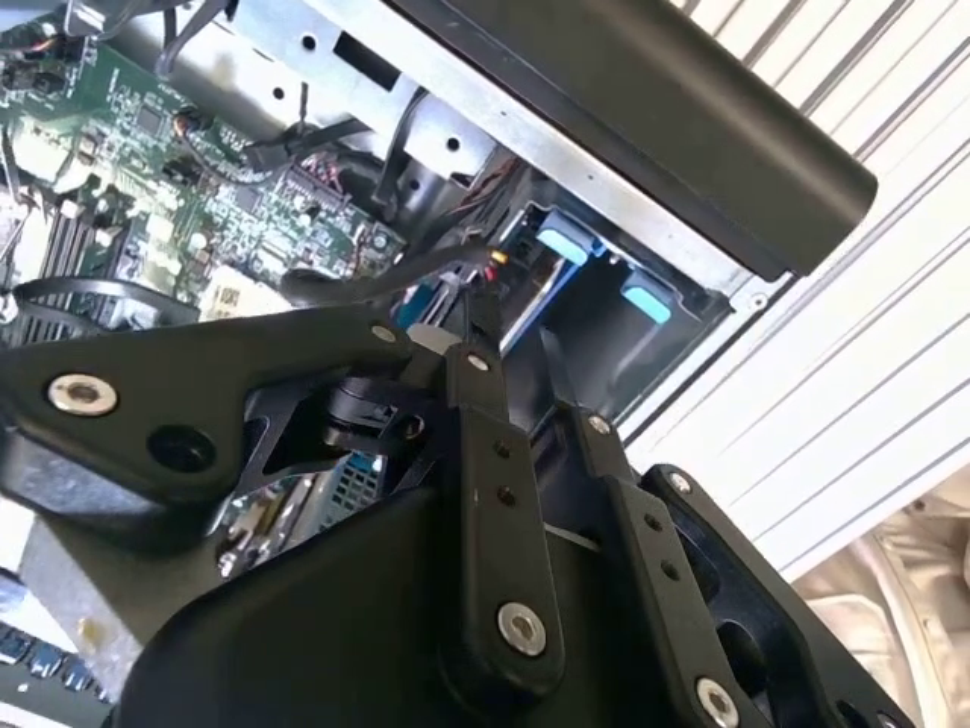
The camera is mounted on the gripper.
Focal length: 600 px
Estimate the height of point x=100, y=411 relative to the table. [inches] 10.9
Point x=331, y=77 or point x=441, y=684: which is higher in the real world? point x=441, y=684
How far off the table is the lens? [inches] 12.9
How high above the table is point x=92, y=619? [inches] 11.5
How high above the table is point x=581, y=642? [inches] 11.1
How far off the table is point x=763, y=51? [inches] 0.0
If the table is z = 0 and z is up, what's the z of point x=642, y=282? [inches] 6.1
